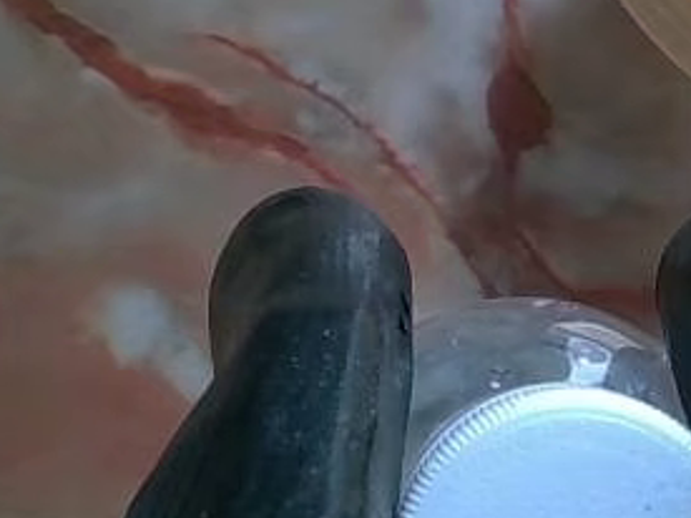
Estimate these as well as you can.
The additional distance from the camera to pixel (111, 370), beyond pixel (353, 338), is 15.2 cm.
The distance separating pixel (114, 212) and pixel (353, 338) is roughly 16.8 cm.
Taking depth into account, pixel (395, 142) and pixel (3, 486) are 11.1 cm apart.
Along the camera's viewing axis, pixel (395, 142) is 22.9 cm out.
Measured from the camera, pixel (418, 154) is 22.8 cm away.
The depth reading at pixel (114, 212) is 23.6 cm.
